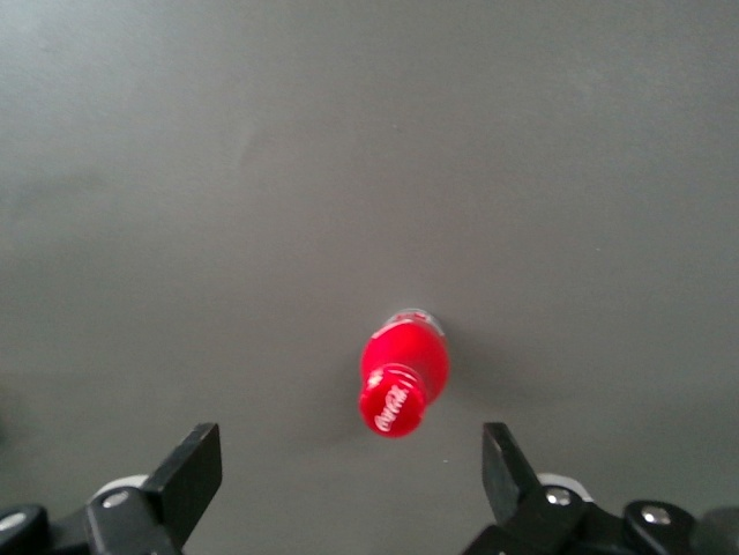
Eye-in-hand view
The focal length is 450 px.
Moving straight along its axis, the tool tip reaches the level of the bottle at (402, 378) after 1.1 in.
